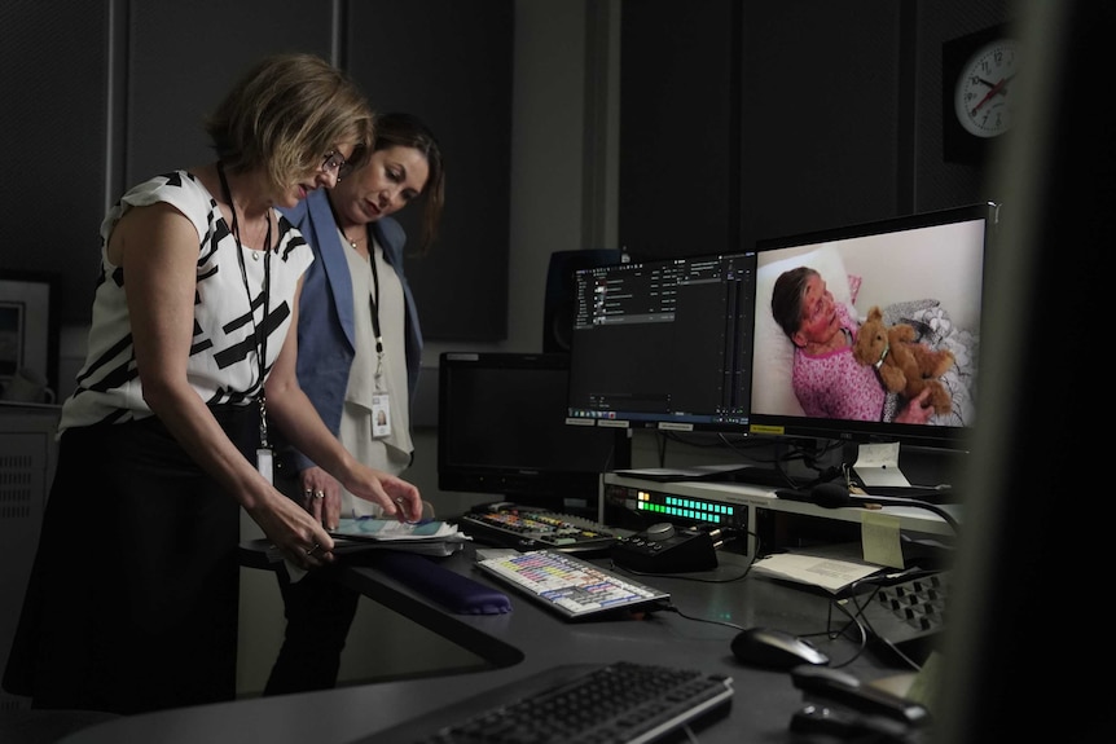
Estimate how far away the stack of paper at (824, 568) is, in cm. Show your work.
Edge pixels: (751, 568), (881, 567)
Actual size ≈ 19.2 cm
Size in the image = √((881 - 751)² + (568 - 567)²) = 130 px
Focal length ≈ 890 px
Distance = focal length × actual size / size in the image = 890 × 19.2 / 130 = 131.4 cm
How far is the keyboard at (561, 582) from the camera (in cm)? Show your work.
Edge pixels: (476, 563), (669, 597)
Actual size ≈ 26.9 cm
Size in the image = √((669 - 476)² + (597 - 563)²) = 196 px
Distance = focal length × actual size / size in the image = 890 × 26.9 / 196 = 122.1 cm
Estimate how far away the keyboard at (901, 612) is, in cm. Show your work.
Edge pixels: (855, 606), (947, 606)
Actual size ≈ 11.1 cm
Size in the image = 947 - 855 = 92 px
Distance = focal length × actual size / size in the image = 890 × 11.1 / 92 = 107.4 cm
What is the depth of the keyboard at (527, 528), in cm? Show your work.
Edge pixels: (456, 518), (613, 545)
Actual size ≈ 30.0 cm
Size in the image = √((613 - 456)² + (545 - 518)²) = 159 px
Distance = focal length × actual size / size in the image = 890 × 30.0 / 159 = 167.9 cm
